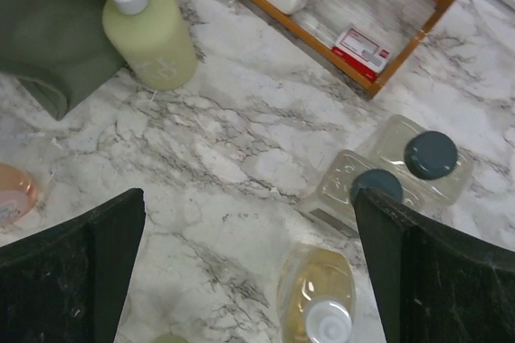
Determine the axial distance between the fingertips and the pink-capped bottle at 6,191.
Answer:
Looks like 12.0cm.
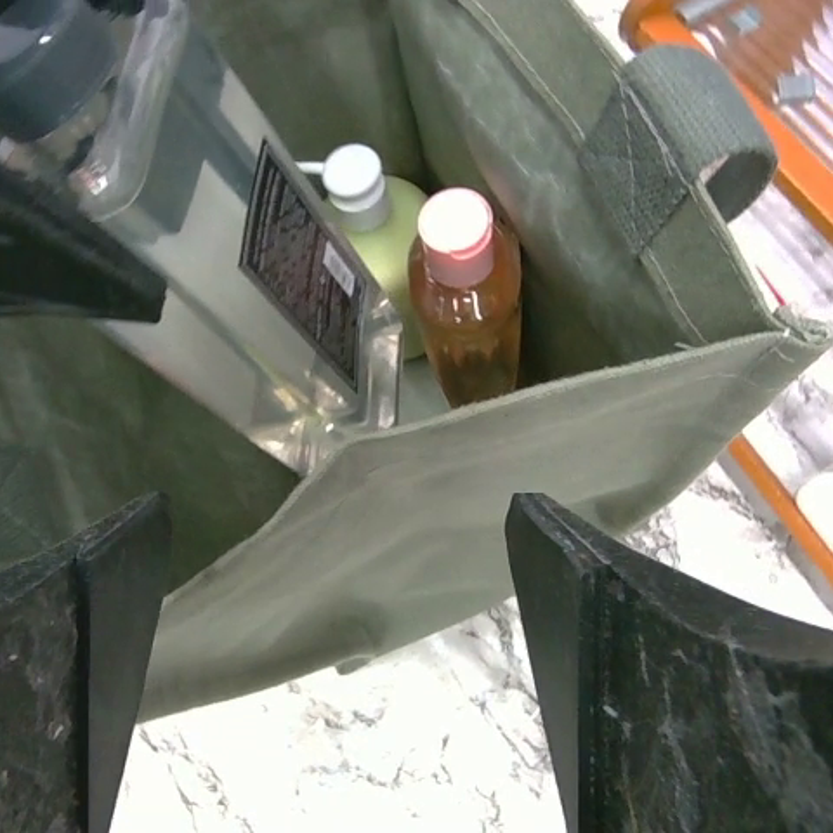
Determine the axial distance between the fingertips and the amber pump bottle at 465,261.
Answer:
Looks like 14.9cm.
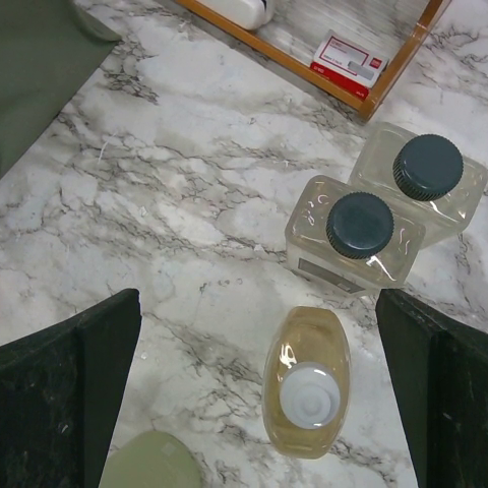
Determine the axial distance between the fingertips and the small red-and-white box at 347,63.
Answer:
Looks like 31.2cm.
